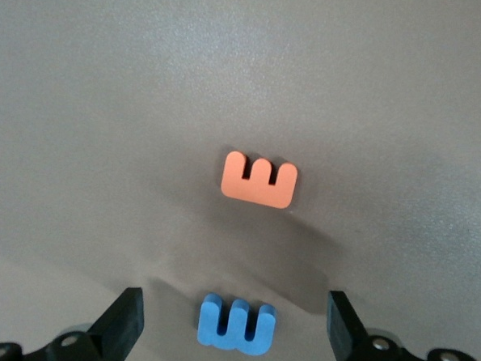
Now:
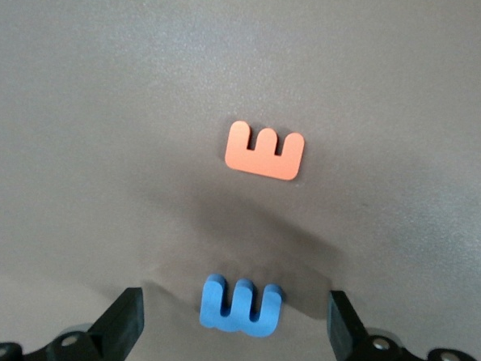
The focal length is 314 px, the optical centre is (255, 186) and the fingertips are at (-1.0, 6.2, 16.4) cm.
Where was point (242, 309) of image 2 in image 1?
[238, 329]
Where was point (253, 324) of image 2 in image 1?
[248, 343]
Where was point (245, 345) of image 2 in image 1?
out of view
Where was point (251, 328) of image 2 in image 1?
[246, 347]
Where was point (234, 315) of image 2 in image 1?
[230, 334]
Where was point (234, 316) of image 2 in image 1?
[230, 336]
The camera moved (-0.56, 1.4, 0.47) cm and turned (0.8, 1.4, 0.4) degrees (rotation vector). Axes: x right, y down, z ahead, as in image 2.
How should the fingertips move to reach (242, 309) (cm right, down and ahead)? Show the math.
Same point in image 1: (238, 329)
Lens distortion: small
With the camera's turn undone = (238, 329) rotated by (-0.8, -1.4, -0.4) degrees = (231, 335)
Disparity in y = 335 - 309 = 26 px
Pixels from centre = 335 - 186 = 149 px
Depth = (focal length · move down - pixels from centre · move ahead) / disparity = (314 · 1.4 - 149 · 0.47) / 26 = (439.6 - 70.03) / 26 = 369.57 / 26 = 14.2 cm
Right of the camera = (x - centre x) · depth / focal length = (242 - 255) · 14.2 / 314 = -0.6 cm
Down from the camera = (y - centre y) · depth / focal length = (309 - 186) · 14.2 / 314 = 5.6 cm
Offset = (right, down, depth) - fingertips = (-0.6, 5.6, 14.2) - (-1.0, 6.2, 16.4) = (0.4, -0.6, -2.2) cm
Between the fingers? yes
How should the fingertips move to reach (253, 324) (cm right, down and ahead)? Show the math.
Same point in image 1: (248, 343)
Lens distortion: small
With the camera's turn undone = (248, 343) rotated by (-0.8, -1.4, -0.4) degrees = (241, 349)
Disparity in y = 349 - 324 = 25 px
Pixels from centre = 349 - 186 = 163 px
Depth = (focal length · move down - pixels from centre · move ahead) / disparity = (314 · 1.4 - 163 · 0.47) / 25 = (439.6 - 76.61) / 25 = 362.99 / 25 = 14.5 cm
Right of the camera = (x - centre x) · depth / focal length = (253 - 255) · 14.5 / 314 = -0.1 cm
Down from the camera = (y - centre y) · depth / focal length = (324 - 186) · 14.5 / 314 = 6.4 cm
Offset = (right, down, depth) - fingertips = (-0.1, 6.4, 14.5) - (-1.0, 6.2, 16.4) = (0.9, 0.2, -1.9) cm
Between the fingers? yes
